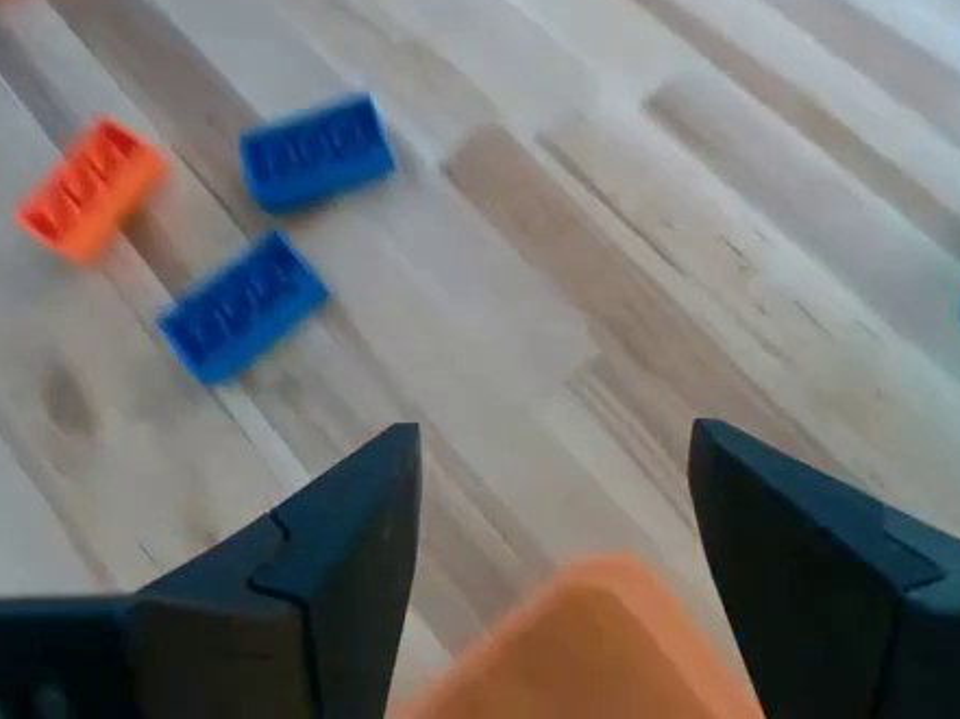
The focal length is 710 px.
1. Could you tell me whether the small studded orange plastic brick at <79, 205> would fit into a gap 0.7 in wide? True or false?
False
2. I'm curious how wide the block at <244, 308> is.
Approximately 1.6 in
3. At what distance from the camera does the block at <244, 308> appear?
Approximately 12.0 in
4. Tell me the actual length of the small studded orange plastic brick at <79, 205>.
Approximately 2.6 in
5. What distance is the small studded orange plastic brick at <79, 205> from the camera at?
Approximately 12.9 in
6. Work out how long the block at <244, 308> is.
Approximately 2.6 in
